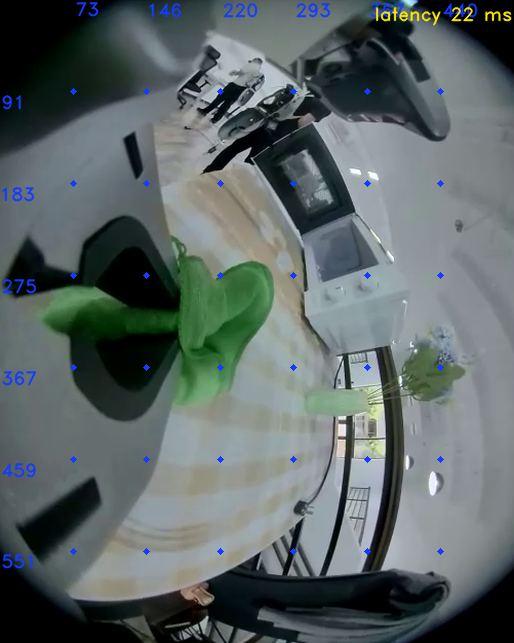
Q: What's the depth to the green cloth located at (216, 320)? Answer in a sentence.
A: From where the picture was taken, the green cloth located at (216, 320) is about 0.110 m away.
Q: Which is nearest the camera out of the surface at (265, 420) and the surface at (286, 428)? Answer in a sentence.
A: Depth-wise, of the surface at (265, 420) and the surface at (286, 428), the nearer is the surface at (265, 420).
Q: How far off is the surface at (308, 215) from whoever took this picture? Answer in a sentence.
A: The estimated depth of the surface at (308, 215) from the camera is 0.507 m.
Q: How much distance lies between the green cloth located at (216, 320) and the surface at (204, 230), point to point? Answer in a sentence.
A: The distance from the green cloth located at (216, 320) to the surface at (204, 230) is 0.136 m.
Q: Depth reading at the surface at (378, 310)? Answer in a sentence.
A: Looking through the camera, the surface at (378, 310) is about 0.285 m away.
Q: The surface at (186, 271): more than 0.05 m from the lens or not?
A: yes
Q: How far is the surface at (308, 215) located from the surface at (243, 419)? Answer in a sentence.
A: The distance of the surface at (308, 215) from the surface at (243, 419) is about 0.659 m.
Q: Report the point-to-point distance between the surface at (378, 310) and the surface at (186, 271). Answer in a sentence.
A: Measured in 3D, the distance from the surface at (378, 310) to the surface at (186, 271) is 0.369 m.
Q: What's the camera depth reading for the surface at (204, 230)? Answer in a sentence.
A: The range from the camera to the surface at (204, 230) is 0.174 m.
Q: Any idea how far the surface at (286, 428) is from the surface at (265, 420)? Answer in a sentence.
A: A straight line from the surface at (286, 428) to the surface at (265, 420) would be 0.067 m long.
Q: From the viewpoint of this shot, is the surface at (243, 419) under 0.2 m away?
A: yes
